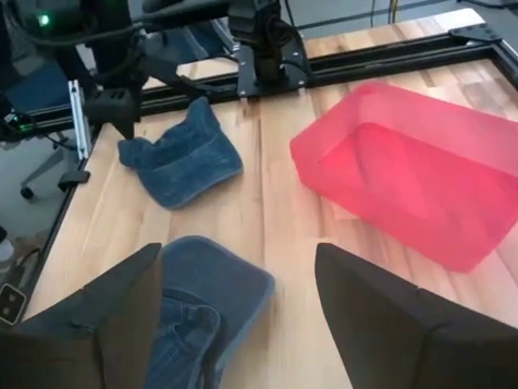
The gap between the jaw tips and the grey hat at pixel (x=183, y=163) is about eighteen inches.
